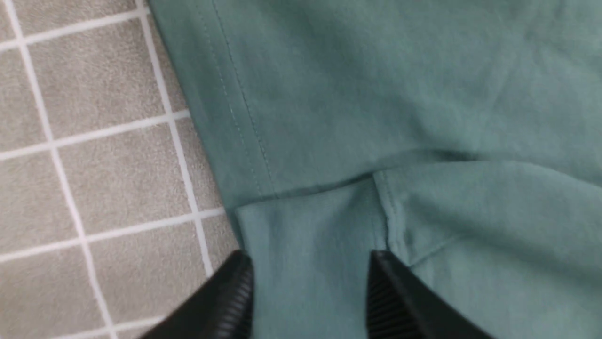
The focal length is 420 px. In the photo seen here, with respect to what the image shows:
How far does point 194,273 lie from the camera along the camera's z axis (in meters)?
0.171

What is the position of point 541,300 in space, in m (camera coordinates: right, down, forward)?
(0.095, 0.050, 0.171)

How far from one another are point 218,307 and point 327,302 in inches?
3.73

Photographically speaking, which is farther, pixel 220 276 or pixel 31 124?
pixel 31 124

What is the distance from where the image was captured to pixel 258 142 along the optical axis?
16.3cm

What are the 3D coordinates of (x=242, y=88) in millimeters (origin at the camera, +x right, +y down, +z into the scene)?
(-23, -33, 160)

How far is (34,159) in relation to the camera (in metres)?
0.165

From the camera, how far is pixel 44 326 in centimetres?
17.5

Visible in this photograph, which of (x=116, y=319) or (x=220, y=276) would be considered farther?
(x=116, y=319)

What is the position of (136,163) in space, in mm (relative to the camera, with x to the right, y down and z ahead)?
(-65, -5, 165)

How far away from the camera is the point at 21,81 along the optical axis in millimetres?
161

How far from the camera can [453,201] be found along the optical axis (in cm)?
16.6

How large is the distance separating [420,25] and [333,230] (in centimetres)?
8.4

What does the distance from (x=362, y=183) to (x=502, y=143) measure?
0.054 meters

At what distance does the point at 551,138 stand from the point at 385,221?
69 millimetres

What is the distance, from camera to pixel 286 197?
16.6 cm

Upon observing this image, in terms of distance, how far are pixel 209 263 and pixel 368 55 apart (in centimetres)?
10.2

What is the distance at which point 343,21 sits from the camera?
15.6 cm

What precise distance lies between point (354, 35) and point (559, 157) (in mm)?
90

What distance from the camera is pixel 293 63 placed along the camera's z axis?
159 millimetres

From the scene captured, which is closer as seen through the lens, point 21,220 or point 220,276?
point 220,276
